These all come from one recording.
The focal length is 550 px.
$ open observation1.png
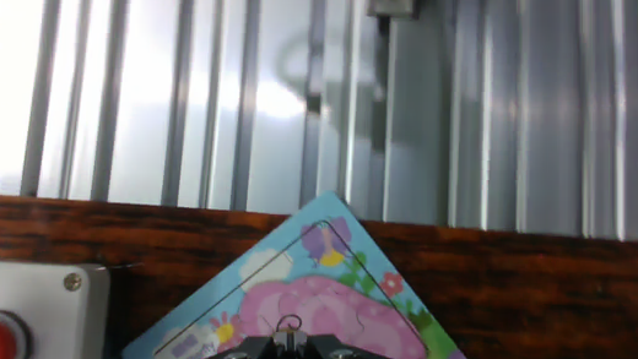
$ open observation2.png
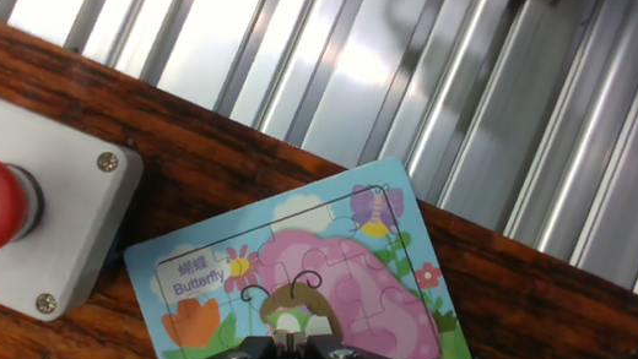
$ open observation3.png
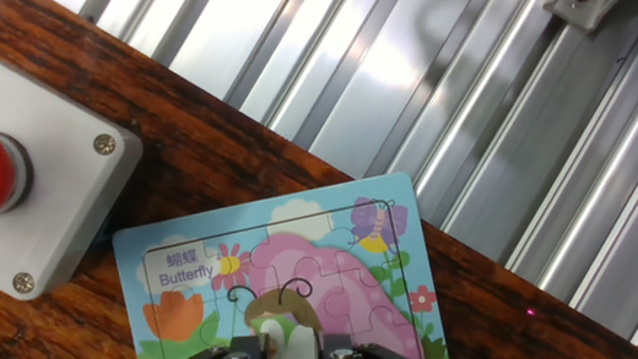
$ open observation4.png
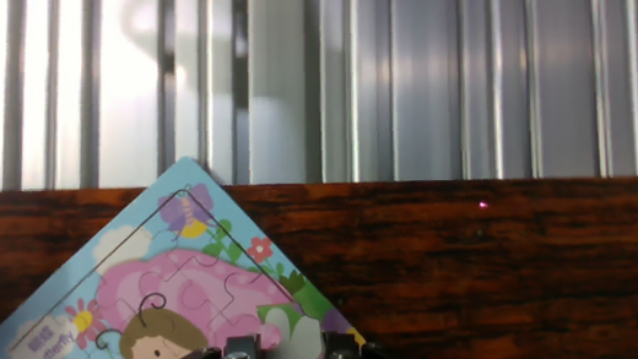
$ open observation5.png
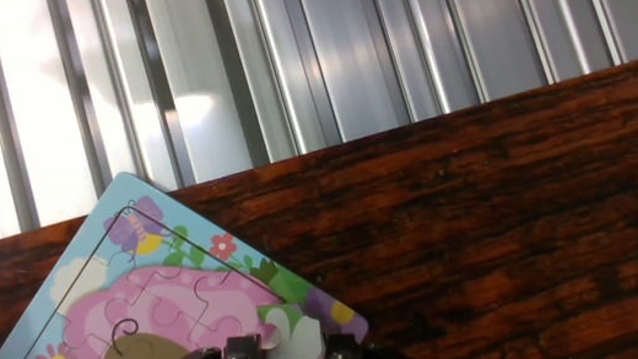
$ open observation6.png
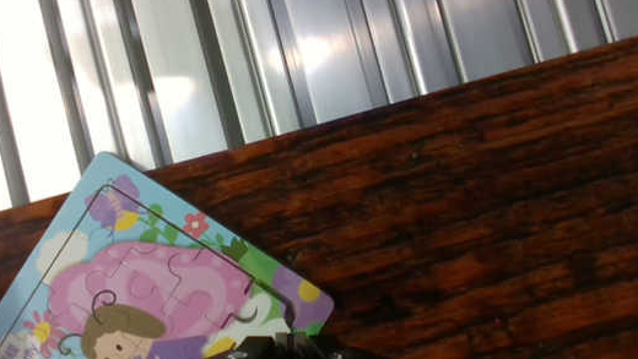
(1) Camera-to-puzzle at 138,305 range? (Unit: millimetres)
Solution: 283 mm
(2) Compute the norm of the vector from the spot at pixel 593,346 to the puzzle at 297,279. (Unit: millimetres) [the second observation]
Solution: 160 mm
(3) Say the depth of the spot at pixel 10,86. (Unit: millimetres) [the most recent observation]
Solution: 299 mm
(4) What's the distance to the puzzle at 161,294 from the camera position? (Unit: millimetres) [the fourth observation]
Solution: 284 mm
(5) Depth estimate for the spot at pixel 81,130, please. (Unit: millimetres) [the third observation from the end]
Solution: 296 mm
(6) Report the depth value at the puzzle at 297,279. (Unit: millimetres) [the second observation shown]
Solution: 277 mm
